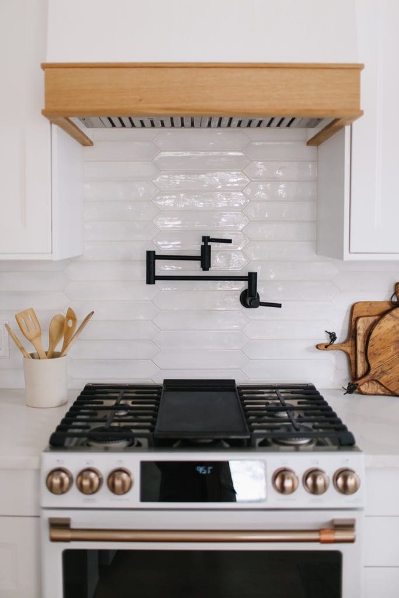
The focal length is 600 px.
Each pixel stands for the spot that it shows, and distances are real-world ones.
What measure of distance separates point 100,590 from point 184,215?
1.24m

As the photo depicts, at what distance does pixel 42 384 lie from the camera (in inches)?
77.2

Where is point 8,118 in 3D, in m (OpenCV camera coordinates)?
(-0.56, -0.53, 1.74)

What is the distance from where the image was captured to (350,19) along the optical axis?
1.67 meters

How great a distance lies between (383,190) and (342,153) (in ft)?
0.56

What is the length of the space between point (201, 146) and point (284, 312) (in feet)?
2.21

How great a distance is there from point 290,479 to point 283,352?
0.73 m

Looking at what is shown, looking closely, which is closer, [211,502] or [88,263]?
[211,502]

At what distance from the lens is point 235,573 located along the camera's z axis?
156cm

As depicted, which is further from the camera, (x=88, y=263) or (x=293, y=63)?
(x=88, y=263)

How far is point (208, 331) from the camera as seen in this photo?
7.19 ft

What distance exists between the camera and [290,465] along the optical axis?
1.55 meters

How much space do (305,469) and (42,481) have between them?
0.68 m

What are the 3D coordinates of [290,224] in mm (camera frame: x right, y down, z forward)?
(331, -271, 2164)

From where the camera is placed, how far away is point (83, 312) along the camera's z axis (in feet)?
7.16

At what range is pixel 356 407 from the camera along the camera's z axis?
2006 millimetres

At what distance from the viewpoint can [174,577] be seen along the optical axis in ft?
5.11

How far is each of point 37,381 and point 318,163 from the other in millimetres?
1237

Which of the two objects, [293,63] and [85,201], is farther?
[85,201]

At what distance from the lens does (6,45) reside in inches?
68.3

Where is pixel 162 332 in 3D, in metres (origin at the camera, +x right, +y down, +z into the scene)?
(-0.14, 0.12, 2.19)
